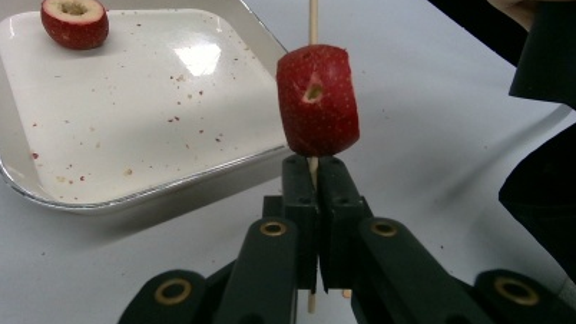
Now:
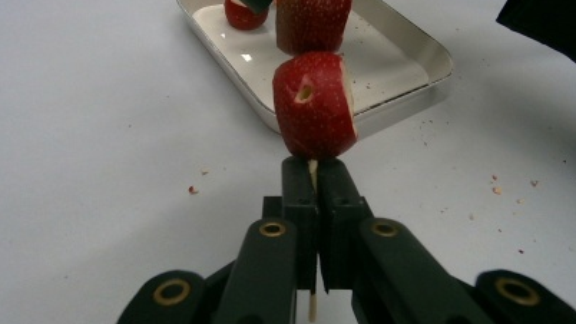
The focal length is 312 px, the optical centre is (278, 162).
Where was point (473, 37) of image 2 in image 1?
[379, 83]
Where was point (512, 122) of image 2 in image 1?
[394, 193]
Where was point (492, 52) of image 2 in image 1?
[395, 102]
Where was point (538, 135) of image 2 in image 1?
[420, 211]
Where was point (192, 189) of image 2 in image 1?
out of view
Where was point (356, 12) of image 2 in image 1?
[243, 40]
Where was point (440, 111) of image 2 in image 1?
hidden
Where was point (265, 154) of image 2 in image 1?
[15, 237]
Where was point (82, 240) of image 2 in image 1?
out of view
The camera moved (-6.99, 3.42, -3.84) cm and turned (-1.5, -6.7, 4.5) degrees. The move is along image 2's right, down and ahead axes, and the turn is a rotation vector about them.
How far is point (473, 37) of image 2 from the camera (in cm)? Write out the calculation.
Match in image 1: (379, 83)
Lens distortion: small
Without the rotation = (379, 83) rotated by (1.5, 6.7, -4.5) degrees = (415, 61)
Shift in x = 415 - 473 = -58 px
Pixels from centre = 415 - 278 = 137 px
Depth = (focal length * move right - pixels from centre * move ahead) / shift = (312 * (-6.99) - 137 * (-3.84)) / (-58) = (-2180.88 - (-526.08)) / (-58) = -1654.8 / (-58) = 28.5 cm
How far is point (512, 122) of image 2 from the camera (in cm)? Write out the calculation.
Match in image 1: (394, 193)
Lens distortion: small
Without the rotation = (394, 193) rotated by (1.5, 6.7, -4.5) degrees = (439, 175)
Shift in x = 439 - 512 = -73 px
Pixels from centre = 439 - 278 = 161 px
Depth = (focal length * move right - pixels from centre * move ahead) / shift = (312 * (-6.99) - 161 * (-3.84)) / (-73) = (-2180.88 - (-618.24)) / (-73) = -1562.64 / (-73) = 21.4 cm
